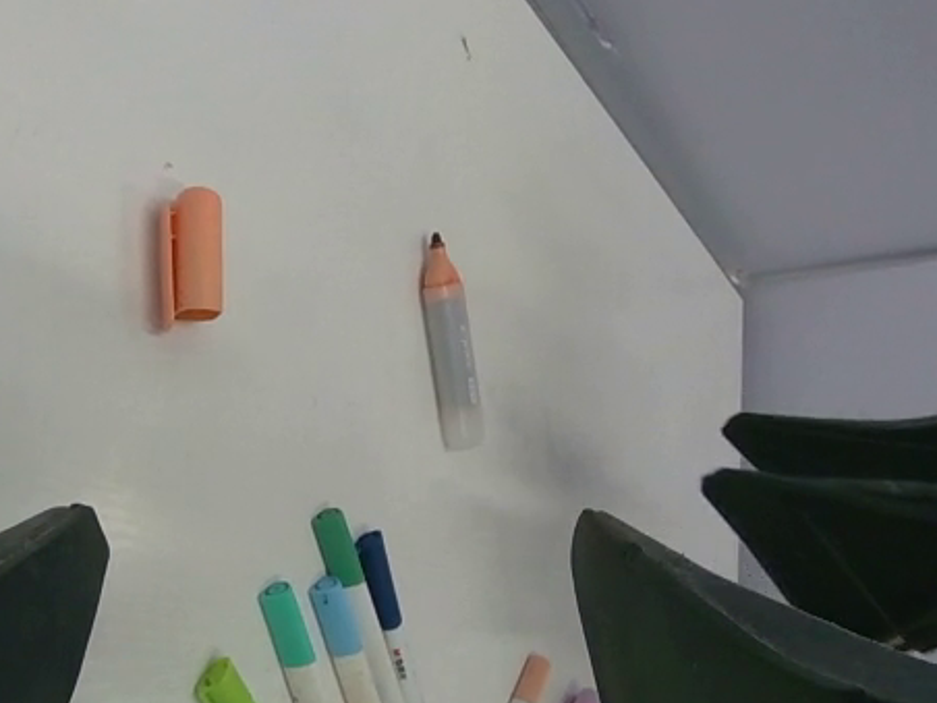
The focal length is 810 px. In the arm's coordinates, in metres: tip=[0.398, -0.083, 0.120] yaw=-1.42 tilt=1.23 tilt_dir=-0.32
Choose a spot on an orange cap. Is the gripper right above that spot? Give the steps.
Orange cap: at (191, 220)
Where the gripper would land: (15, 519)
Gap right in the image ≈ 0.042 m
Gap up in the image ≈ 0.093 m
Image right, in the arm's axes = (cos(yaw), sin(yaw)) = (cos(-1.42), sin(-1.42)) = (0.150, -0.989)
Image up, in the arm's axes = (-sin(yaw), cos(yaw)) = (0.989, 0.150)
Move = gap right × image right + gap up × image up = 0.042 × (0.150, -0.989) + 0.093 × (0.989, 0.150) = (0.098, -0.028) m
Goal = tip + move = (0.398, -0.083) + (0.098, -0.028) = (0.496, -0.111) m
Distance to move = √(0.098² + (-0.028)²) = 0.102 m
Lined up (within 0.02 m)? 0.102 ≥ 0.02, so no
